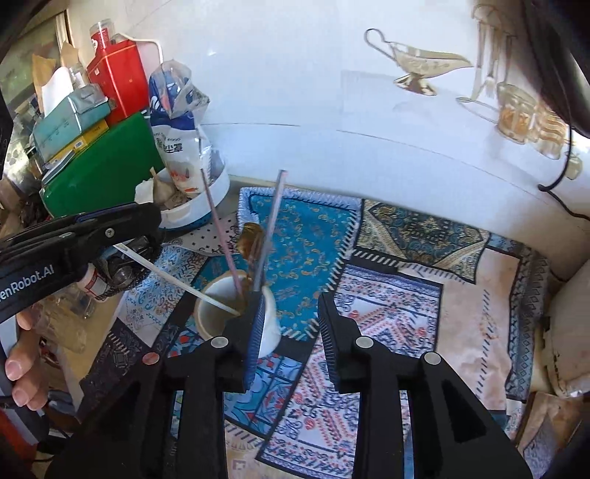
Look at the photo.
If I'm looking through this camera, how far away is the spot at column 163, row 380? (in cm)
6.0 centimetres.
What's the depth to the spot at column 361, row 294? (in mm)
325 millimetres.
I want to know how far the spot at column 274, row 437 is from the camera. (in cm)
21.1 centimetres.
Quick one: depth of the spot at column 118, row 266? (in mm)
341 millimetres.
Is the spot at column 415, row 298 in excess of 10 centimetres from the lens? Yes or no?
Yes.
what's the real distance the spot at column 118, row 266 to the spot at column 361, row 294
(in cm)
43.3 centimetres.
